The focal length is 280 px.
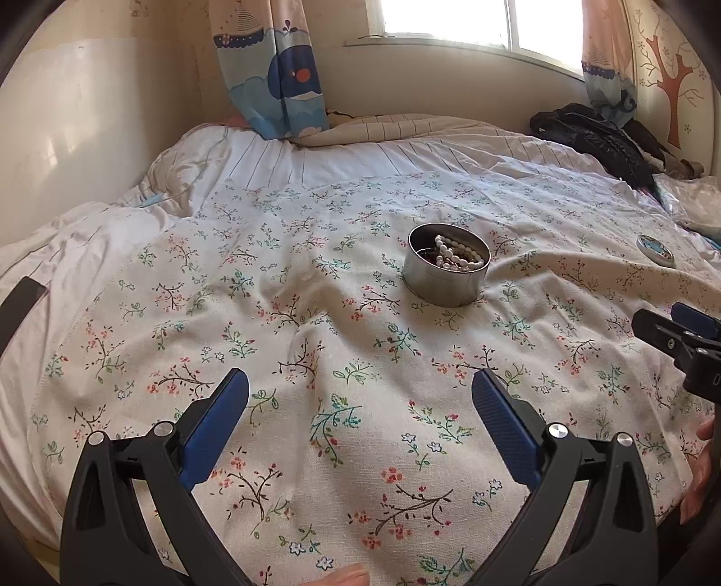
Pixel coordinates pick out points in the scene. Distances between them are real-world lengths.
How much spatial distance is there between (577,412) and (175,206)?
0.75m

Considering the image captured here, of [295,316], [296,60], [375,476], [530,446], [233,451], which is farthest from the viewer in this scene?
[296,60]

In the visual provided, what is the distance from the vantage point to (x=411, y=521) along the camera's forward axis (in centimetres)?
11.4

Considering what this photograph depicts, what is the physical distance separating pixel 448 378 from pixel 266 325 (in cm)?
20.0

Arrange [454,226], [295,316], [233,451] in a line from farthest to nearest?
1. [454,226]
2. [295,316]
3. [233,451]

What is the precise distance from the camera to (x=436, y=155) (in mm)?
702

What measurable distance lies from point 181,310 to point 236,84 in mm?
878

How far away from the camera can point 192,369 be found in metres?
0.21

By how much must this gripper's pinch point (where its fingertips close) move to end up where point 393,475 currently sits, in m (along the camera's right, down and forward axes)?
(0.021, 0.072, 0.006)

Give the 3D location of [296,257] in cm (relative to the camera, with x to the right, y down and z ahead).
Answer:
(-7.9, -4.7, 35.4)

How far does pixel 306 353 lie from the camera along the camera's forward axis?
24.5 centimetres

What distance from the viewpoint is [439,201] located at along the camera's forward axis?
0.45 meters

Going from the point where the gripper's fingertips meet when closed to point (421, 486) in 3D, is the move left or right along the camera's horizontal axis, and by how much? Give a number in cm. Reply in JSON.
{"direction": "right", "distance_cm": 3.7}

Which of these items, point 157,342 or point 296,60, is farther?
point 296,60

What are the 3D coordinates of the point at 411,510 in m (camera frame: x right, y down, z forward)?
(0.030, 0.122, 0.119)

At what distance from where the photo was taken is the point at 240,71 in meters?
0.67

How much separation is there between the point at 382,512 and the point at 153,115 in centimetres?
114.4

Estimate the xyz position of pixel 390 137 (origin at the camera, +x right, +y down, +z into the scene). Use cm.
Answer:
(11.0, -52.8, 83.0)

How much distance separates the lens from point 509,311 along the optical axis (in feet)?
0.89

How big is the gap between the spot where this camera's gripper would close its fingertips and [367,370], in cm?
10.5

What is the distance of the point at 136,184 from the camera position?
597 mm

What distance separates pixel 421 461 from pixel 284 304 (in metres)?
0.23

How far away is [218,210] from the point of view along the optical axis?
1.697 feet

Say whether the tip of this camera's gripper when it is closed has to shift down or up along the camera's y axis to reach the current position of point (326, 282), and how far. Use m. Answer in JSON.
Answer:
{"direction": "up", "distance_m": 0.047}

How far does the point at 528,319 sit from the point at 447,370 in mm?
122

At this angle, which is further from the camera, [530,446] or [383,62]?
[383,62]

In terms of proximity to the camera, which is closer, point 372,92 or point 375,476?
point 375,476
